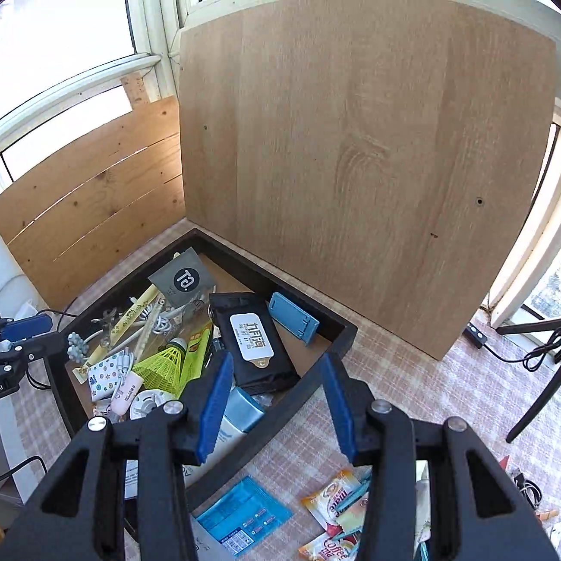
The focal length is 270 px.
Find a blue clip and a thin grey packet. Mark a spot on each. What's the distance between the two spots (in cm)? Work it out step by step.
Blue clip: pixel (288, 314), depth ≈ 34.7 cm
Thin grey packet: pixel (185, 277), depth ≈ 35.7 cm
Difference across the image ≈ 15.1 cm
Depth difference = 35.7 − 34.7 = 1.0 cm
Straight-line distance = √(difference across the image² + depth difference²) = √(15.1² + 1.0²) = 15.1 cm
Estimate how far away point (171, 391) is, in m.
0.264
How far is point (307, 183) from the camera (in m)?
0.315
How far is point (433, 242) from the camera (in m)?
0.243
